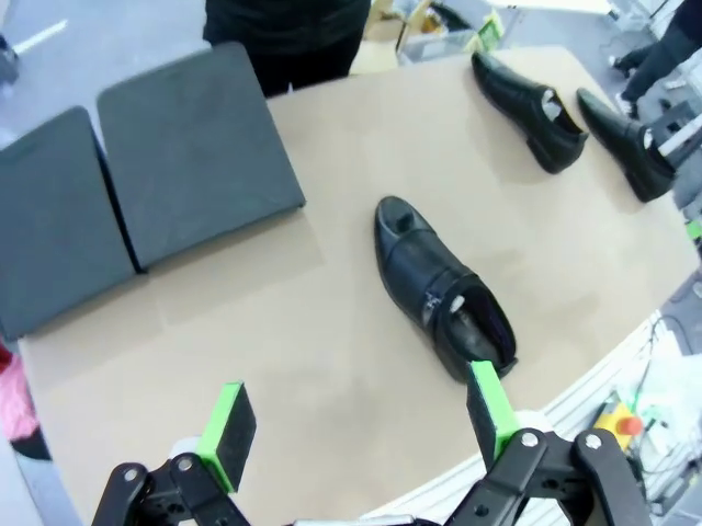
### Work out how far the stand at (189, 156) is from the surface at (103, 319).
241 mm.

### What depth does the camera see the stand at (189, 156) at?
441 mm.

### Looking at this photo, what's the depth of the surface at (386, 465)?
451 mm.

### Need depth of the surface at (690, 319) from the camera.
1586 mm.

### Can you tell how far the surface at (408, 133) is from the camera?
597 mm.

### What's the distance from my viewpoint to the surface at (451, 44)?
1738 mm.

